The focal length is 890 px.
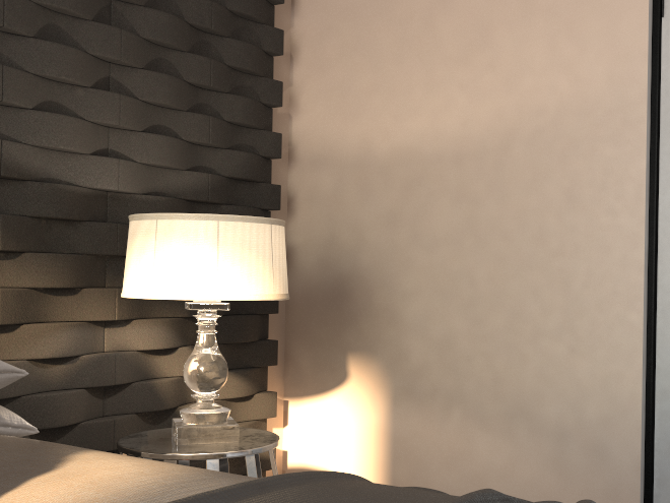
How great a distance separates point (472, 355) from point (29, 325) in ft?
4.80

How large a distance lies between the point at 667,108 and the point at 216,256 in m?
1.55

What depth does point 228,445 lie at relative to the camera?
251cm

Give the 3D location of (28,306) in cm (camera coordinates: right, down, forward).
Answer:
(-85, 15, 261)

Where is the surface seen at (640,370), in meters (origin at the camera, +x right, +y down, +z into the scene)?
(1.00, 0.39, 2.82)

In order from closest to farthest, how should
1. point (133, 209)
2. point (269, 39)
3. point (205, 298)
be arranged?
point (205, 298)
point (133, 209)
point (269, 39)

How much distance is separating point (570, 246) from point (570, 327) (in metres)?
0.28

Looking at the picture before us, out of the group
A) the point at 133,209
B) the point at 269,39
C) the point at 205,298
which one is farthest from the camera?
the point at 269,39

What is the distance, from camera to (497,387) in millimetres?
3118

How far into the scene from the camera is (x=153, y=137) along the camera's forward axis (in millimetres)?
2976

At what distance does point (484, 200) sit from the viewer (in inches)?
125

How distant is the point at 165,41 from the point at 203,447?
1340mm

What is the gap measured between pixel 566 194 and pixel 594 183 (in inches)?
4.1

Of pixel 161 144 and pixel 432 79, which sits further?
pixel 432 79

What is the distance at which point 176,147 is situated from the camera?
3.05 metres

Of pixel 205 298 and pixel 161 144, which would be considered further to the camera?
pixel 161 144

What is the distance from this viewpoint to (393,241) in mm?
3392

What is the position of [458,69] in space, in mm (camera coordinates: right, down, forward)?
(453, -665, 3256)

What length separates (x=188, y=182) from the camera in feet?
10.2

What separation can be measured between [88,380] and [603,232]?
1.69m

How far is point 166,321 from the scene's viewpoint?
3007 mm

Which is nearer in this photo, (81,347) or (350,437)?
(81,347)

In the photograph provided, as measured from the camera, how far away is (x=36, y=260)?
103 inches
